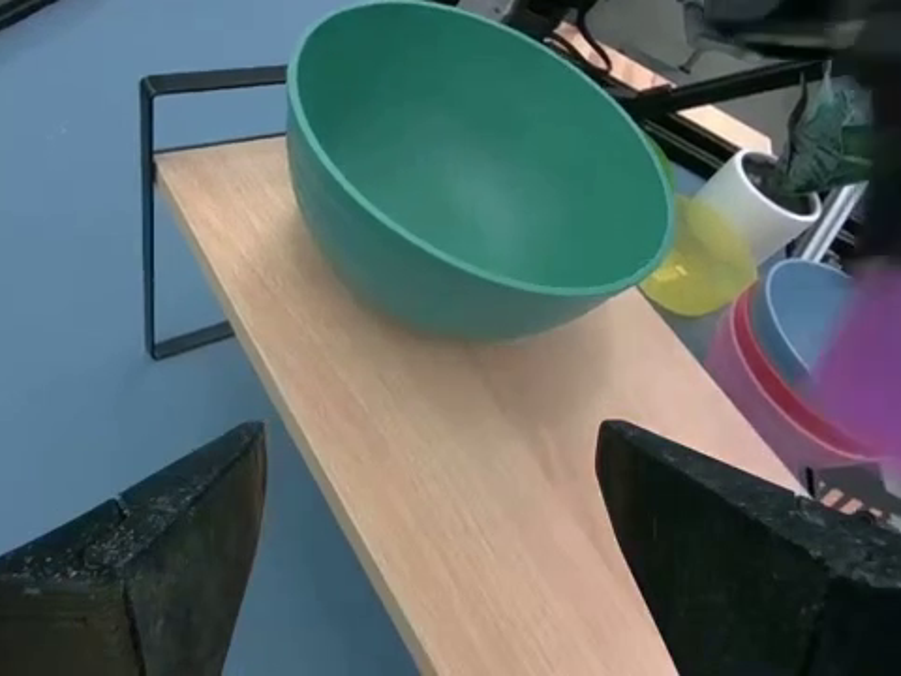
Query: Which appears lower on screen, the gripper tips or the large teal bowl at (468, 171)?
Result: In the image, the gripper tips appear lower than the large teal bowl at (468, 171).
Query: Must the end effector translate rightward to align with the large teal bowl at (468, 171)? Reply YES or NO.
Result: YES
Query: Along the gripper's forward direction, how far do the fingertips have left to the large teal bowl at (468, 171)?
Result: About 8.0 in along the axis.
